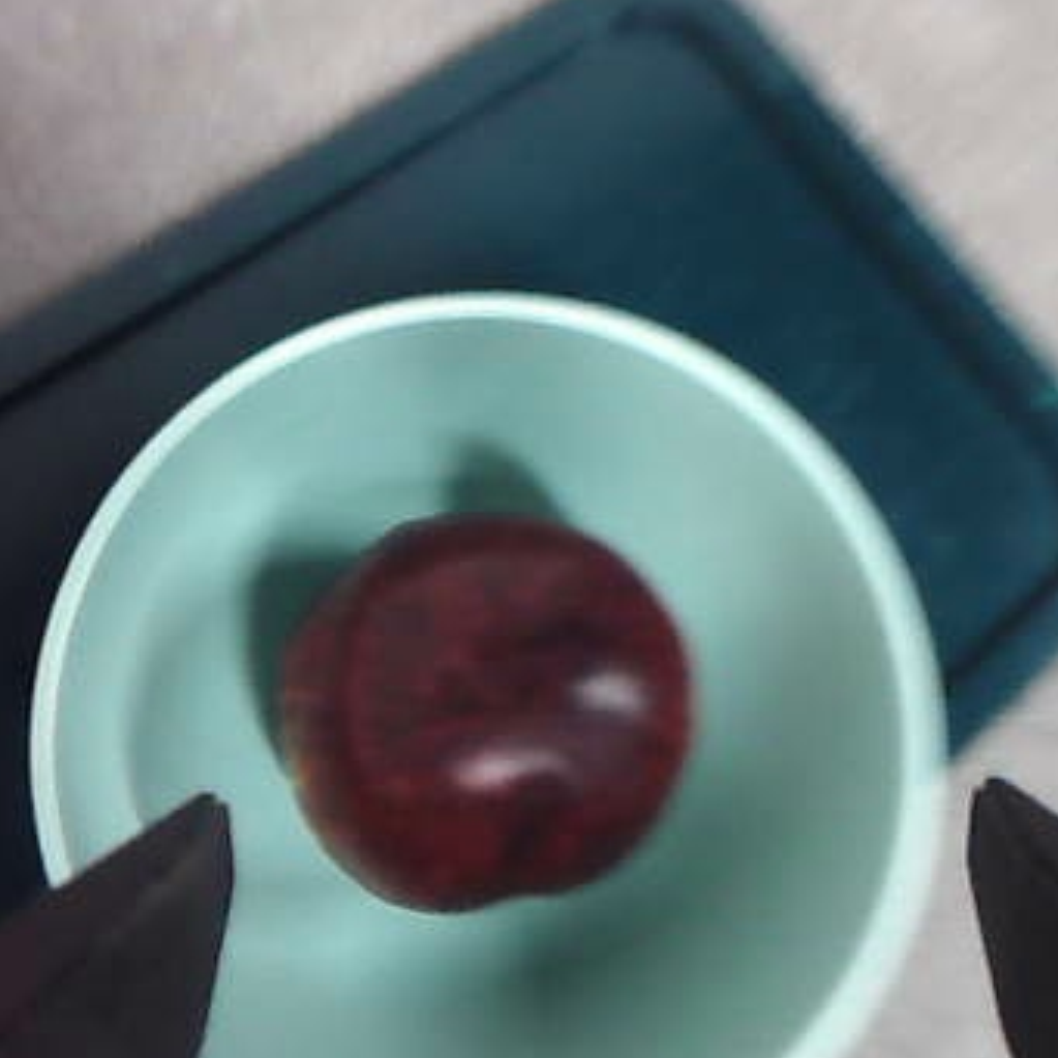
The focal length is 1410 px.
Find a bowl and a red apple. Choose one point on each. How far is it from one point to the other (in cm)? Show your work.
Bowl: pixel (758, 969), depth ≈ 20.3 cm
Red apple: pixel (482, 687), depth ≈ 18.5 cm
Offset in the image plane ≈ 5.7 cm
Depth offset = 20.3 − 18.5 = 1.8 cm
Straight-line distance = √(offset in the image plane² + depth offset²) = √(5.7² + 1.8²) = 6.0 cm
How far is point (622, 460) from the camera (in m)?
0.23
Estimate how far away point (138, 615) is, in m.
0.20
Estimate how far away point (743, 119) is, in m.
0.29
